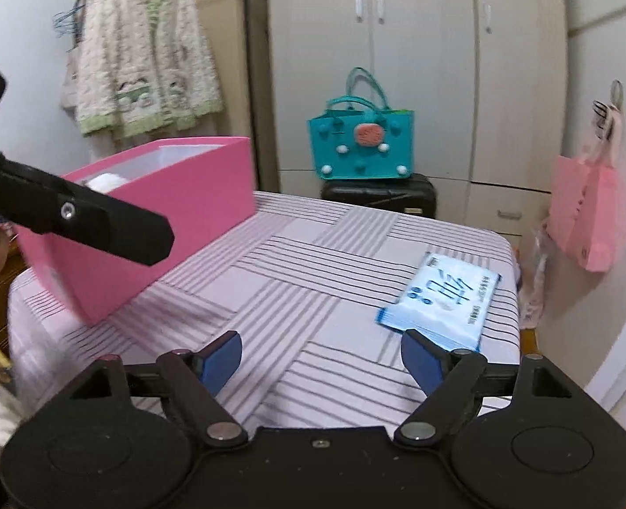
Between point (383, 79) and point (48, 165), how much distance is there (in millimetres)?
1470

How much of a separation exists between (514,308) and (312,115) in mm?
984

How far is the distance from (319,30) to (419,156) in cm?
55.6

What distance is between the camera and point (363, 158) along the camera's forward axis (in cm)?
93.3

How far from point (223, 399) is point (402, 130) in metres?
0.866

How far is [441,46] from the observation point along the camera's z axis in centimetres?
84.4

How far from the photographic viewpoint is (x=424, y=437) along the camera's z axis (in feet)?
0.174

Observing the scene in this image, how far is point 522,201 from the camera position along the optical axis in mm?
1015

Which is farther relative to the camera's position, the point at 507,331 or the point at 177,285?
the point at 177,285

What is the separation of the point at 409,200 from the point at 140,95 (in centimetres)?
91.8

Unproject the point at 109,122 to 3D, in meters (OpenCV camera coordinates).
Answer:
(-0.622, -0.407, 0.804)

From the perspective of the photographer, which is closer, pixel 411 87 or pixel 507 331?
pixel 507 331

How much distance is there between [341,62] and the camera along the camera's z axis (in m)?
0.953

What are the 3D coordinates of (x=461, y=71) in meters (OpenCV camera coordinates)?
(0.475, -0.599, 0.866)

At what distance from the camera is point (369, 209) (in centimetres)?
46.3

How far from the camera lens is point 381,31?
34.20 inches

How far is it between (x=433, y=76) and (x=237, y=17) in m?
0.781

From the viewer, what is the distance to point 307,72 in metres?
0.994

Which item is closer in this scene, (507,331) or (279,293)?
(507,331)

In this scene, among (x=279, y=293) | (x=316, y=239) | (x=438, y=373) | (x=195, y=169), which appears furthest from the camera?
(x=316, y=239)

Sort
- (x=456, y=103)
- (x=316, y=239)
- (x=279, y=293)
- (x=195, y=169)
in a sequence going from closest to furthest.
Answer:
(x=279, y=293), (x=195, y=169), (x=316, y=239), (x=456, y=103)

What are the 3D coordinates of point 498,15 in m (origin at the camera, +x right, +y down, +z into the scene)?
(0.596, -0.785, 0.724)

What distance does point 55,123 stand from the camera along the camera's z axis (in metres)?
1.084
